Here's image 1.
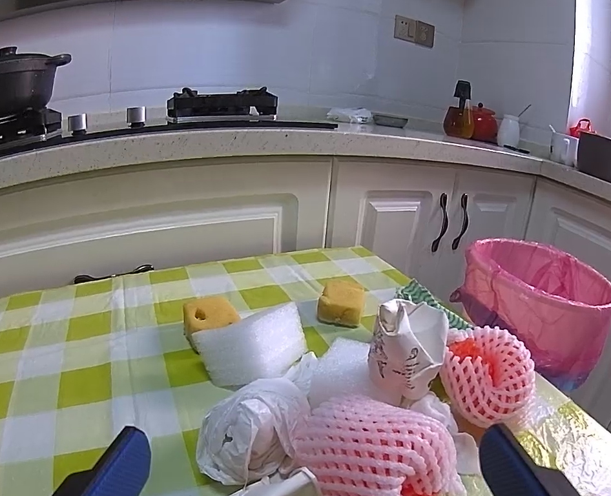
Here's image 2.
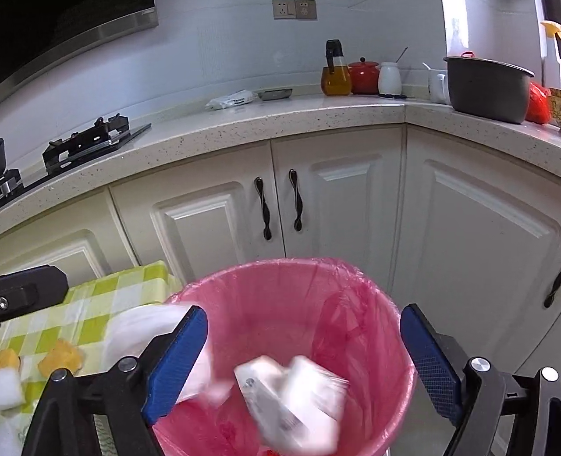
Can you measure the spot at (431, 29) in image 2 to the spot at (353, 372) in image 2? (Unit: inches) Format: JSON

{"answer_in": 33.1}

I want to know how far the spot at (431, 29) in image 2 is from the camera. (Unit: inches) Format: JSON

{"answer_in": 20.2}

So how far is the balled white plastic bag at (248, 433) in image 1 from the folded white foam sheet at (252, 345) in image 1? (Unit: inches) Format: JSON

{"answer_in": 4.6}

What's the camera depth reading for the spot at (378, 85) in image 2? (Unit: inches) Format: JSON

{"answer_in": 27.8}

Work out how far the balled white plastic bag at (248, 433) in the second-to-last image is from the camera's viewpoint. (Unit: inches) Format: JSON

{"answer_in": 8.4}

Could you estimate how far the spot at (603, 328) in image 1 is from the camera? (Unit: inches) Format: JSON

{"answer_in": 15.9}

